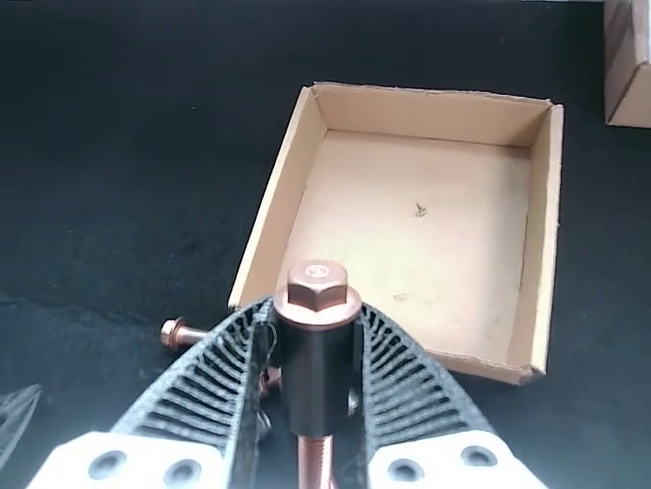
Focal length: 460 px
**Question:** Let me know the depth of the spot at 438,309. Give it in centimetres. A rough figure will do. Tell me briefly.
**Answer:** 26 centimetres, roughly.

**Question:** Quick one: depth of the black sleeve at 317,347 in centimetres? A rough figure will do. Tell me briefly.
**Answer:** I'd say 12 centimetres.

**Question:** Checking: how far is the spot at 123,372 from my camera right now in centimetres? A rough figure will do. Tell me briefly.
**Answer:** About 28 centimetres from the camera.

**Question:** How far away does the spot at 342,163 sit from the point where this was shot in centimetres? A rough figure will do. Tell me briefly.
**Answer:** Depth: 31 centimetres.

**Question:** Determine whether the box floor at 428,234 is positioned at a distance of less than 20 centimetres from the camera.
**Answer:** no

